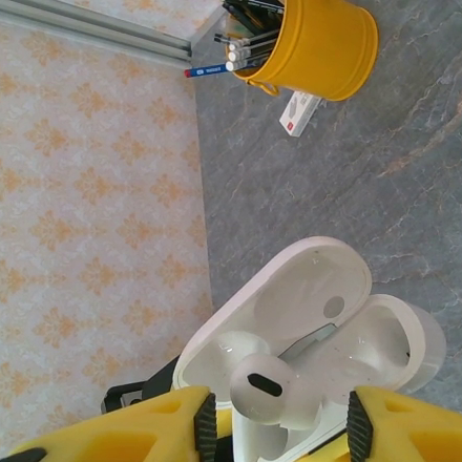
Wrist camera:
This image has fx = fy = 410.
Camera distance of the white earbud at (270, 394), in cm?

9.7cm.

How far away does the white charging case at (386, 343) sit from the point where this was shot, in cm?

9.4cm.

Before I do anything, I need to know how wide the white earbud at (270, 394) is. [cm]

1.5cm.

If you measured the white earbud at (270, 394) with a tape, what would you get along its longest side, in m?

0.023m.

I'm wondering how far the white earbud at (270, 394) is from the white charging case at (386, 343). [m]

0.030m.

